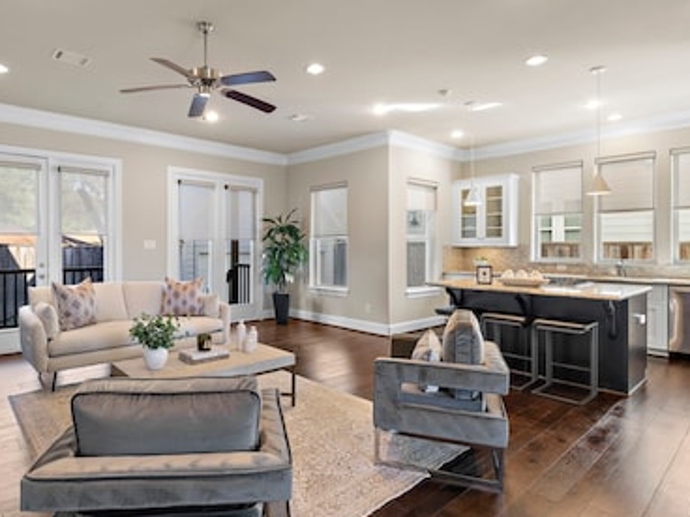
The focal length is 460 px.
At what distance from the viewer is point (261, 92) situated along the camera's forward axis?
4.74 metres

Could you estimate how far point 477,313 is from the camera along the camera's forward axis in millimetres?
5127

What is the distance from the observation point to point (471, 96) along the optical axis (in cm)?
516

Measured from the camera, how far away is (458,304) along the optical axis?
17.6 feet

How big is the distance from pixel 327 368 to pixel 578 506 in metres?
2.72

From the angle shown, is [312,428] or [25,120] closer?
[312,428]

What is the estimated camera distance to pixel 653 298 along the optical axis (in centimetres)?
580

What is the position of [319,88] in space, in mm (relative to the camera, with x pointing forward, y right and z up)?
(4695, -305, 1765)

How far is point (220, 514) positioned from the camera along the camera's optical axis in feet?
4.50

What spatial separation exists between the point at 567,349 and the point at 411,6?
347 centimetres

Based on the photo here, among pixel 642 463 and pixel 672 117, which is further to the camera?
pixel 672 117

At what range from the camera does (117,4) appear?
2.88 m

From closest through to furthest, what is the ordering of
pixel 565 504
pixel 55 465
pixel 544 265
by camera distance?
pixel 55 465 < pixel 565 504 < pixel 544 265

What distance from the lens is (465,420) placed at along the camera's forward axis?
2.60m

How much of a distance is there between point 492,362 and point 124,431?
209 cm

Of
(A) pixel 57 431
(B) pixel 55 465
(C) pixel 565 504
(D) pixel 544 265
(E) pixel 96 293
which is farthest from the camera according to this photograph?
(D) pixel 544 265

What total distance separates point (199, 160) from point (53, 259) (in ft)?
8.38

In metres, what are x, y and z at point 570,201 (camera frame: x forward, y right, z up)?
(7.00, 3.16, 0.84)

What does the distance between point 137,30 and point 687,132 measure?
633 centimetres

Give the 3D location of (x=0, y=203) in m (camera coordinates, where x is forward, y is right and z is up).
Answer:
(4.91, -4.08, 0.66)

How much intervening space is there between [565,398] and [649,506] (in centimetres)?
171

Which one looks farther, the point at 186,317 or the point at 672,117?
the point at 672,117

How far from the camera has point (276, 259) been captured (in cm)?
737
